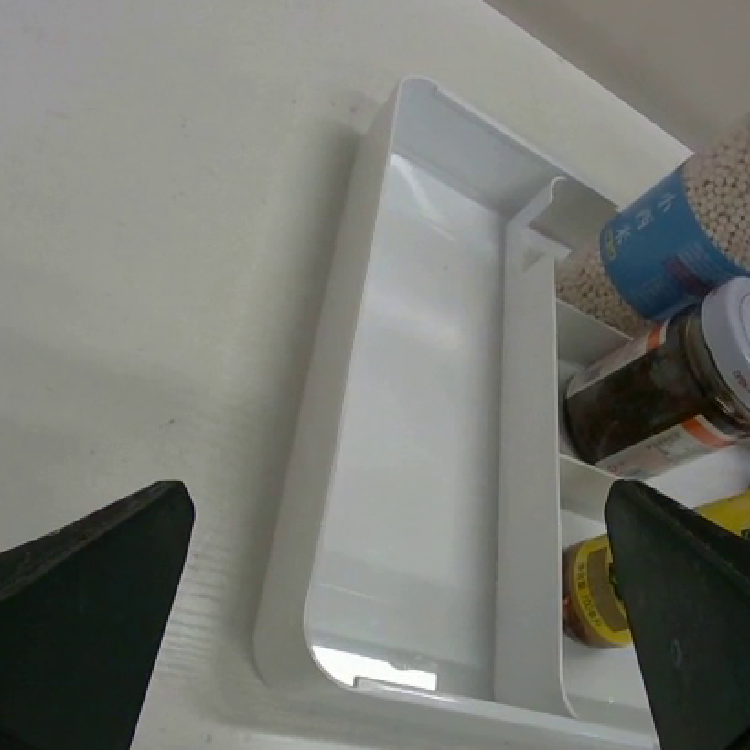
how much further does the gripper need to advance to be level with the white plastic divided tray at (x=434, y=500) Approximately 7.5 centimeters.
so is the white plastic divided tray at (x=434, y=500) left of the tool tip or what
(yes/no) No
